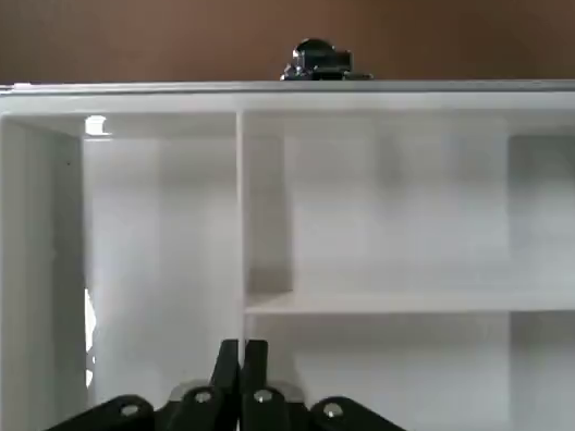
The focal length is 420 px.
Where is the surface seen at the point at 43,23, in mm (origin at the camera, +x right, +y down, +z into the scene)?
(-151, -118, 254)

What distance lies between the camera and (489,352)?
17.5 centimetres

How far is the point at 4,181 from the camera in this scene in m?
0.14

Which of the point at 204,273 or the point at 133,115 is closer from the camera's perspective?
the point at 133,115

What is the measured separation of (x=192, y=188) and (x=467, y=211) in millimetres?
113

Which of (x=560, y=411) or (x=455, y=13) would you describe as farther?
(x=455, y=13)

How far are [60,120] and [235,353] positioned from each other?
0.10 meters

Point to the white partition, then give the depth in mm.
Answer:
(163, 242), 170 mm

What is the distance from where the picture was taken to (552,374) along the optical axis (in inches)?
6.89

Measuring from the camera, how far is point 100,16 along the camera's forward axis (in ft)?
0.84

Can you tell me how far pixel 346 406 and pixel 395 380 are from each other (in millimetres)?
79

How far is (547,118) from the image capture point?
0.16 metres

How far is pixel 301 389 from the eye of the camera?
17.0 cm

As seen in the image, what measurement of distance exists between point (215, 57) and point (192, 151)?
11.7 centimetres

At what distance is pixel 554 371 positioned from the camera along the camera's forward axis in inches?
6.90

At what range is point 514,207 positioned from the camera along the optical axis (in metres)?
0.18

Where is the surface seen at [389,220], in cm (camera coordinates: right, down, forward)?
(4.1, 0.2, 17.4)

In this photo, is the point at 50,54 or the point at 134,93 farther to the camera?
the point at 50,54
